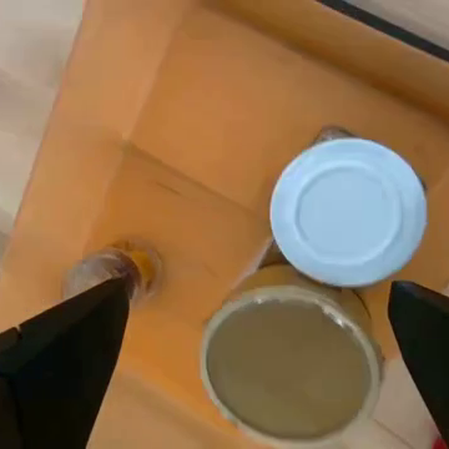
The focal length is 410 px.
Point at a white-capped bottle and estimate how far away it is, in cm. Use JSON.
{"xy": [348, 213], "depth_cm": 11.9}
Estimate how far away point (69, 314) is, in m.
0.080
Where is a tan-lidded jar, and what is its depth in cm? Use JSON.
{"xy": [292, 359], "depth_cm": 13.0}
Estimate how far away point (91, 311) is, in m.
0.083
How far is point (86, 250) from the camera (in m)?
0.278
